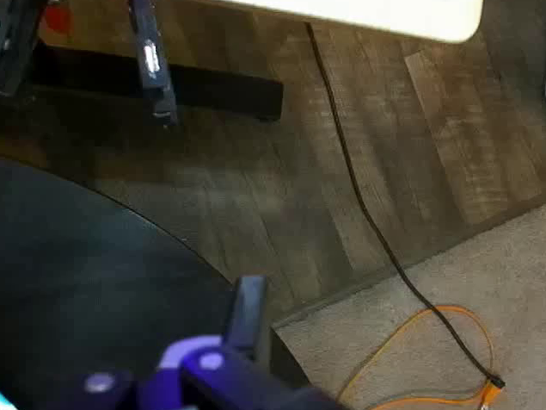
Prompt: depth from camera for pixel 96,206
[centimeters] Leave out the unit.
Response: 65.4

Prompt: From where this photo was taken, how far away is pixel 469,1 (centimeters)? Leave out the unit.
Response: 58.2

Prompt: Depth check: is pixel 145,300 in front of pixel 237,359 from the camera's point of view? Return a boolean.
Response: false

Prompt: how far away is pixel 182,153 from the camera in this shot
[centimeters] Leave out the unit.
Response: 144.0

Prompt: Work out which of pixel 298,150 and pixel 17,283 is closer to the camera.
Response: pixel 17,283

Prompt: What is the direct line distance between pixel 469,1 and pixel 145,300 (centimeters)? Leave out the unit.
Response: 43.0

